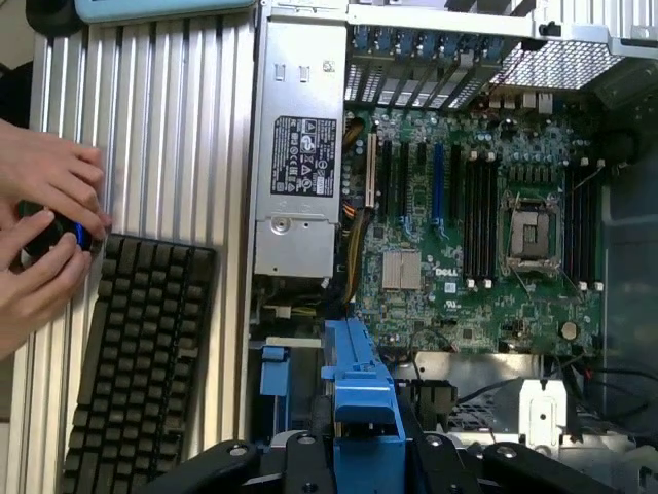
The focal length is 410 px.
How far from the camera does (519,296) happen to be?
1.579 feet

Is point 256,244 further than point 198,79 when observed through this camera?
No

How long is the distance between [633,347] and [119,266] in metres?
0.574

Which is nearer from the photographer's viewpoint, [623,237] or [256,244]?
[256,244]

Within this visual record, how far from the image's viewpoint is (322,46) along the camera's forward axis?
1.090 feet

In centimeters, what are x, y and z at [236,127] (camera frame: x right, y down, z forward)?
(-11.2, -15.3, 49.5)

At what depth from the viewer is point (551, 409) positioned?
395mm

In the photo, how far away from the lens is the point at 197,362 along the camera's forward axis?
47.3 cm

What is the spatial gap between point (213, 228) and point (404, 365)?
279 millimetres

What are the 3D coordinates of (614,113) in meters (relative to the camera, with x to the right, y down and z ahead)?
(0.330, -0.159, 0.461)

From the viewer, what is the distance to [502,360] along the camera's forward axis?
484 mm

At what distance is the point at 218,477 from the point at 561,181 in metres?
0.526

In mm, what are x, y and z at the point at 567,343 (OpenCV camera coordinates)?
(287, 110, 483)

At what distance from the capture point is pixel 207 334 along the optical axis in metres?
0.477

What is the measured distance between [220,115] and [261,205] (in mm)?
227

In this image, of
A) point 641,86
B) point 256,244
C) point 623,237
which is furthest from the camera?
point 623,237

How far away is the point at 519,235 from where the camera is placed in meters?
0.482

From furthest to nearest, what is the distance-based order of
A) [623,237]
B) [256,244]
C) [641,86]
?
[623,237]
[641,86]
[256,244]

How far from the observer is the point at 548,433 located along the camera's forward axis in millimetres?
394

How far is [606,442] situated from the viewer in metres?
0.398

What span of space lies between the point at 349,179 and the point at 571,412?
0.342m

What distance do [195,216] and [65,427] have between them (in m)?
0.295
